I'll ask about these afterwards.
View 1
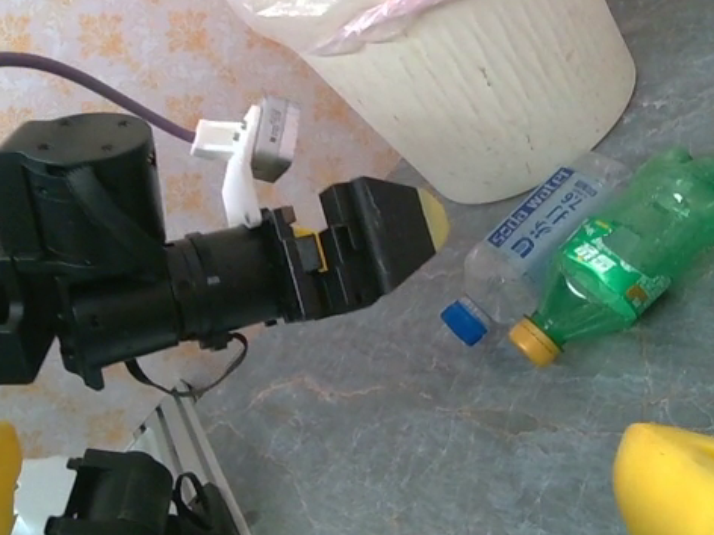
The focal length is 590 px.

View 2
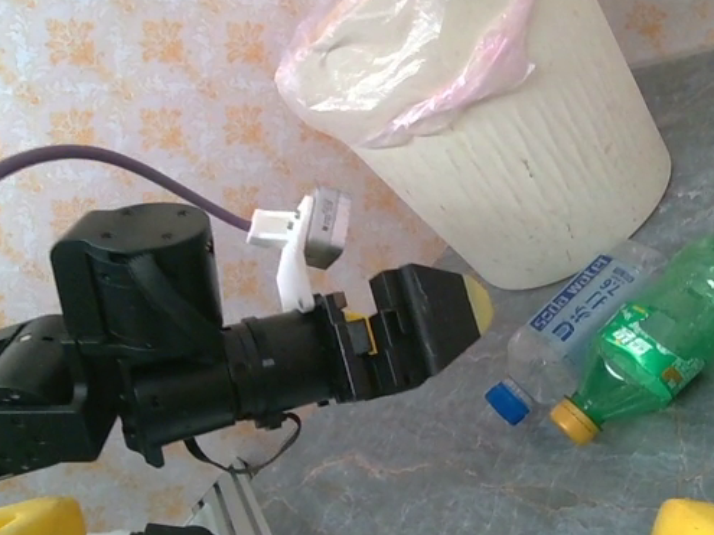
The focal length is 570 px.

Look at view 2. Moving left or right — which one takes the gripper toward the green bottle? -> Right.
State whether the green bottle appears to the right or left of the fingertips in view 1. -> Right.
